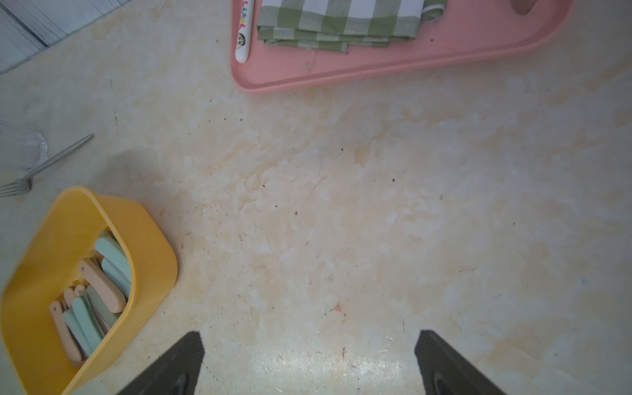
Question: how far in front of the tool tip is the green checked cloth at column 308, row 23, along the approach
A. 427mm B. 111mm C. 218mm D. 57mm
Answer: C. 218mm

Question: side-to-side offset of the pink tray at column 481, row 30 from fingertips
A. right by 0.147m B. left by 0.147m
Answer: A. right by 0.147m

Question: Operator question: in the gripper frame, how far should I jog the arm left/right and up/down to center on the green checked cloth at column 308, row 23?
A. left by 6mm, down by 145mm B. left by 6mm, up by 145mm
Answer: B. left by 6mm, up by 145mm

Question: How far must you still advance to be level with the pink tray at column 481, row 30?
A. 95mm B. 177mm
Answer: B. 177mm

